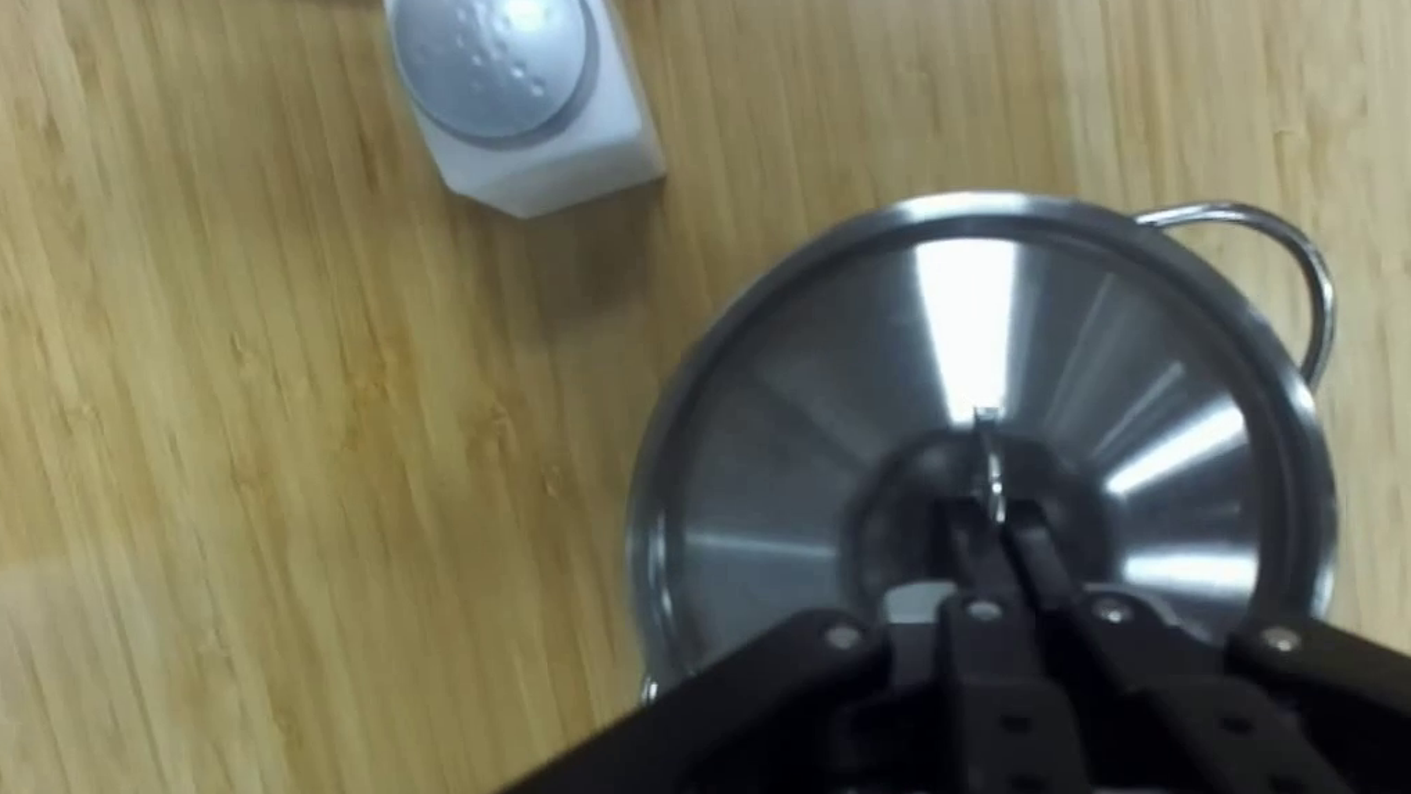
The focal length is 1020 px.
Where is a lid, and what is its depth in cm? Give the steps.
Pixel: (1001, 324)
Opposite edges: (642, 453), (1310, 395)
Span in pixels = sqrt((1310 - 642)^2 + (453 - 395)^2) = 671 px
Physical span ≈ 11.6 cm
Distance = focal length * physical span / span in pixels = 1020 * 11.6 / 671 = 17.6 cm
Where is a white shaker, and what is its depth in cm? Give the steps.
Pixel: (514, 68)
Opposite edges: (414, 103), (625, 37)
Span in pixels = sqrt((625 - 414)^2 + (103 - 37)^2) = 221 px
Physical span ≈ 3.6 cm
Distance = focal length * physical span / span in pixels = 1020 * 3.6 / 221 = 16.6 cm
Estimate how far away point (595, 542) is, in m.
0.238
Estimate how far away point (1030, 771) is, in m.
0.090
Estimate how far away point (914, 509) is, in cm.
17.8
